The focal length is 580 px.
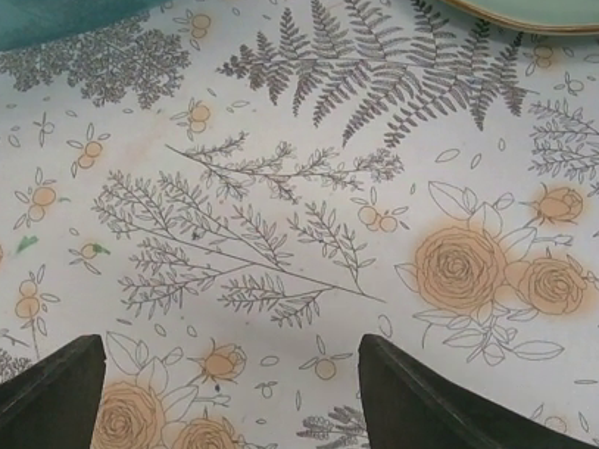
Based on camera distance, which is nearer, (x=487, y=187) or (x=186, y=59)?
(x=487, y=187)

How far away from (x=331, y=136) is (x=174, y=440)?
0.168 m

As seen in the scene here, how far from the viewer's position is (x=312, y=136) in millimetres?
304

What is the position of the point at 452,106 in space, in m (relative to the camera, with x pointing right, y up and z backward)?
(0.076, 0.058, -0.306)

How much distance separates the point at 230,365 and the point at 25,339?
0.342 ft

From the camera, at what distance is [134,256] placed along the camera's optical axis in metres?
0.284

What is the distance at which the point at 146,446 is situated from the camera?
24.9 cm

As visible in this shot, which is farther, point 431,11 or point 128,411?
point 431,11

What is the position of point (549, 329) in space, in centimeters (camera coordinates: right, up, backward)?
(10.9, -4.6, -26.3)

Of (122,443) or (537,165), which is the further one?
(537,165)

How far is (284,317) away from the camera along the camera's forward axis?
0.883ft

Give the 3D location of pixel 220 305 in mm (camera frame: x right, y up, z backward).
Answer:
(-38, -39, -273)

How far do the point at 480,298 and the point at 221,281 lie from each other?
4.70 inches

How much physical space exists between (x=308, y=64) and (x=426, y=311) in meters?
0.145

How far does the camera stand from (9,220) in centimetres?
29.4

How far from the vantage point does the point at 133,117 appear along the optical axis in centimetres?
31.4

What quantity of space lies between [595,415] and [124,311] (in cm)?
21.4

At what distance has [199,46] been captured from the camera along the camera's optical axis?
32.9 centimetres

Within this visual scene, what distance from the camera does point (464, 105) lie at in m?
0.306

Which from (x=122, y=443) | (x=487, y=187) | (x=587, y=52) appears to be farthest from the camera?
(x=587, y=52)

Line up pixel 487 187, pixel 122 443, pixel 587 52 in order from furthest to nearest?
pixel 587 52, pixel 487 187, pixel 122 443

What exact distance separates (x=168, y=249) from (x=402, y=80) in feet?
0.488

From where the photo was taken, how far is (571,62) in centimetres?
31.2
